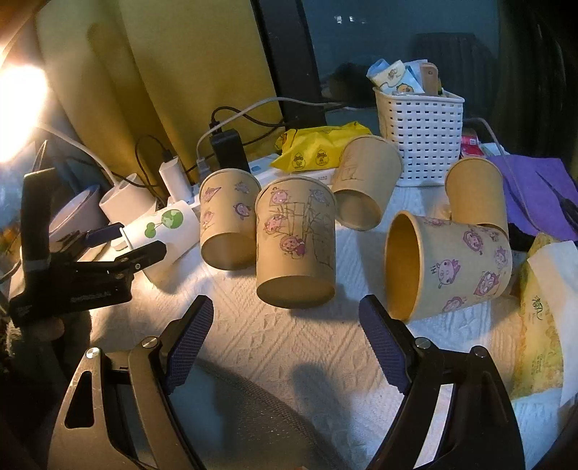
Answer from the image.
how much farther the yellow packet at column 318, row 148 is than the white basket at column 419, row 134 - 5 cm
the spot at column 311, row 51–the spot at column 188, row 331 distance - 36 cm
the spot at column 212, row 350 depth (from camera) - 15 cm
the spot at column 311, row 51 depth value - 24 cm
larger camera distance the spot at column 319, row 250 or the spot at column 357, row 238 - the spot at column 357, row 238
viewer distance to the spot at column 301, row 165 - 26 cm
